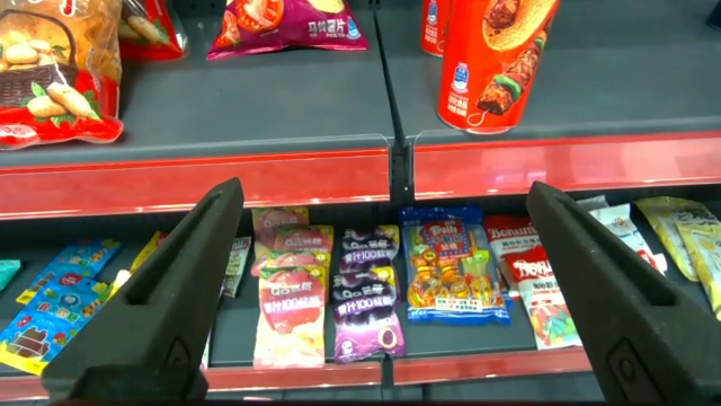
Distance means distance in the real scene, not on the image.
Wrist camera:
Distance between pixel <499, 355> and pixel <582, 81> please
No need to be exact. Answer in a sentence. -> The actual distance between pixel <499, 355> and pixel <582, 81> is close to 41cm.
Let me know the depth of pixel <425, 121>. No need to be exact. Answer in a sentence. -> Seen from the camera, pixel <425, 121> lies at a depth of 28cm.
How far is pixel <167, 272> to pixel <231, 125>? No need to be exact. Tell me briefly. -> Measured point to point, pixel <167, 272> and pixel <231, 125> are 23cm apart.
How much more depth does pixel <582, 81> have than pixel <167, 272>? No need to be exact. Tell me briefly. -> The depth of pixel <582, 81> exceeds that of pixel <167, 272> by 24cm.
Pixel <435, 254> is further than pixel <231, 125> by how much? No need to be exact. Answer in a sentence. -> The depth of pixel <435, 254> minus the depth of pixel <231, 125> comes out to 34cm.
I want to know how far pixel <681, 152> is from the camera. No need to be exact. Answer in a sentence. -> From the look of it, pixel <681, 152> is 27cm from the camera.
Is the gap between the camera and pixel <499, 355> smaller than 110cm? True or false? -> True.
